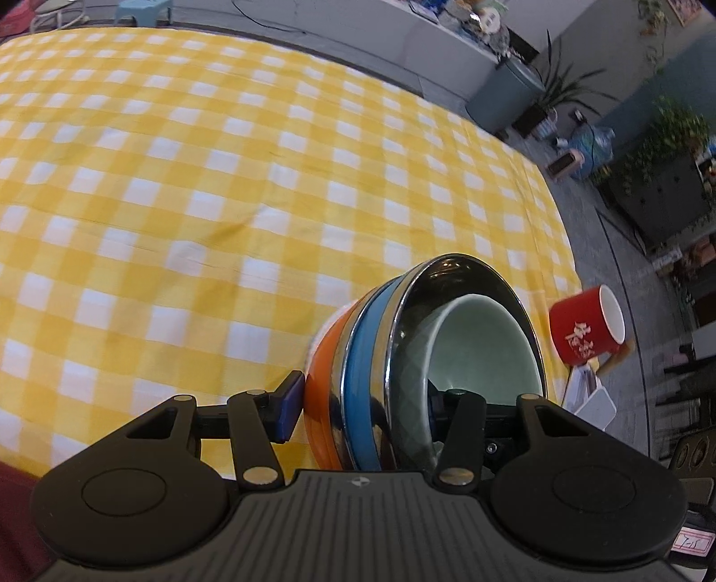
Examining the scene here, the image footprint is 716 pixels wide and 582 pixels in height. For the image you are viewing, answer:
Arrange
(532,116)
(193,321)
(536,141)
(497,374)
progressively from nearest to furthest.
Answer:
(497,374) < (193,321) < (532,116) < (536,141)

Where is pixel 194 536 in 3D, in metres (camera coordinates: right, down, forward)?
(-0.027, 0.039, 0.040)

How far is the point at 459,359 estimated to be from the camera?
17.6cm

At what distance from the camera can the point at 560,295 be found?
1.453 feet

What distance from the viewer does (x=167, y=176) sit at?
0.247 meters

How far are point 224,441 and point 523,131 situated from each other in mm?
2128

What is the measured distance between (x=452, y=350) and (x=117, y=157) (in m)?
0.322

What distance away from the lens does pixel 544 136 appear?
178.0 centimetres

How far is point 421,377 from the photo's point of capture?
0.111 m

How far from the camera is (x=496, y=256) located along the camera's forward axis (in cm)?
40.0

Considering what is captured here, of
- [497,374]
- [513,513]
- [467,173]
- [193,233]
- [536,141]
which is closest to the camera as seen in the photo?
[513,513]

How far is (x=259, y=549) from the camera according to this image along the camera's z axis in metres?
0.040

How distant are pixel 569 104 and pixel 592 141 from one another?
0.294 metres

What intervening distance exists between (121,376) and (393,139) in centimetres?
39.4

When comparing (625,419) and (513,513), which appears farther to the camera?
(625,419)

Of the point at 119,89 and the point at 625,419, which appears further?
the point at 625,419

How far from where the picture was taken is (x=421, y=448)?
10.1cm

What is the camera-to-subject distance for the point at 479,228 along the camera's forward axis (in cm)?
40.4

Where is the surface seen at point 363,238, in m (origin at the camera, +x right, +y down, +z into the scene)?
(0.004, -0.056, 0.314)

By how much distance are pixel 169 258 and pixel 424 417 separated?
8.61 inches

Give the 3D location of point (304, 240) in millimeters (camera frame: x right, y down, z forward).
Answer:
(-48, -50, 284)

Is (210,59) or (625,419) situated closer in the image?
(210,59)

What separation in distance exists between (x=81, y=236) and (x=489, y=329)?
0.978 ft
